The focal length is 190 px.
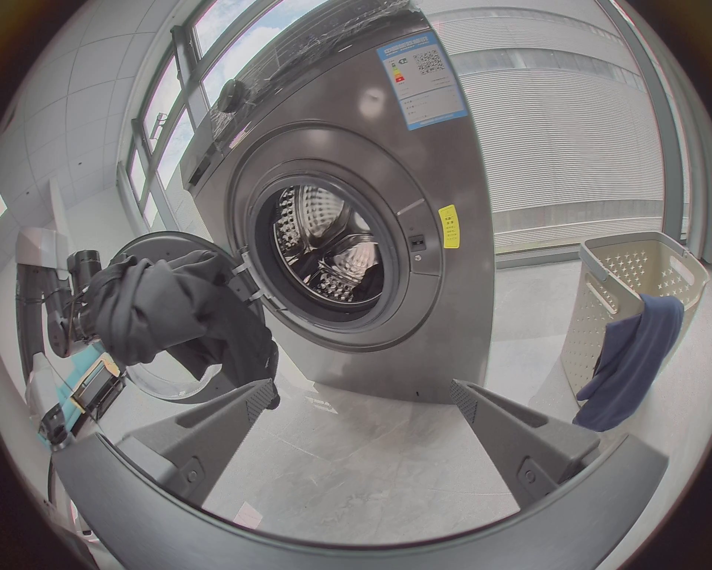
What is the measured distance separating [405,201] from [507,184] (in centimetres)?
88.0

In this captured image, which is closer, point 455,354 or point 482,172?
point 482,172

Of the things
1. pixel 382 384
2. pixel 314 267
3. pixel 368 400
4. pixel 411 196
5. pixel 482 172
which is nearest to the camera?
pixel 482 172

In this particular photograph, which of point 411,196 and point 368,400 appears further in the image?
point 368,400

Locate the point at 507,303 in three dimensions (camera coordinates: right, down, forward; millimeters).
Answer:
(620, 78, 662)

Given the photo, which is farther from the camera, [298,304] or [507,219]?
[507,219]

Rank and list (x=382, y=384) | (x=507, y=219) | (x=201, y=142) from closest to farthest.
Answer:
1. (x=201, y=142)
2. (x=382, y=384)
3. (x=507, y=219)

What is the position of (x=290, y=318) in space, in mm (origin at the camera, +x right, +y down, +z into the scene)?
(-174, 89, 486)

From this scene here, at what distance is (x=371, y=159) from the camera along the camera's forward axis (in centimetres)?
21.3

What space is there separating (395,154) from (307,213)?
494 millimetres

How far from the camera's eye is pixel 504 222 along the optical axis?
799mm

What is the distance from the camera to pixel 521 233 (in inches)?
31.01

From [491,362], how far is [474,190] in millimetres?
549

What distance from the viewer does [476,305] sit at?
0.853 ft

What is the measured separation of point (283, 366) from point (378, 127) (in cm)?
92.6

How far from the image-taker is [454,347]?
0.321m

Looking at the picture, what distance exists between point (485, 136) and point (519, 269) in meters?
0.660

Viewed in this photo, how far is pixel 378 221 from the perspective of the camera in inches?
10.07

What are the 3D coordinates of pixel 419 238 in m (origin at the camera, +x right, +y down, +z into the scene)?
(0.085, -0.061, 0.247)

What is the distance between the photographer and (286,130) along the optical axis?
221mm

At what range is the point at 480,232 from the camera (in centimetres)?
20.7

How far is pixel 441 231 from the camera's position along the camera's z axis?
226mm

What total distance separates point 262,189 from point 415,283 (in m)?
0.302
